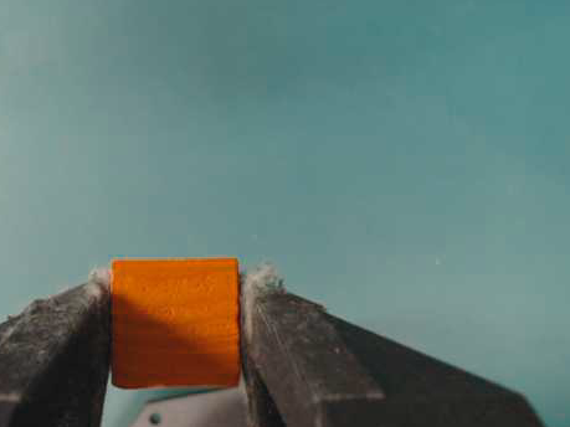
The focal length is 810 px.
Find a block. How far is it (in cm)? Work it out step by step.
Location: (175, 307)
Opposite edges: (112, 324), (238, 322)
Span in pixels = sqrt((238 - 112)**2 + (324 - 322)**2) = 126 px
Actual span ~ 2.4 cm
Depth = focal length * actual span / span in pixels = 810 * 2.4 / 126 = 15.4 cm
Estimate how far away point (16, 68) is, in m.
0.362
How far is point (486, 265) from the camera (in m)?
0.338
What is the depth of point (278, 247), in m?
0.346
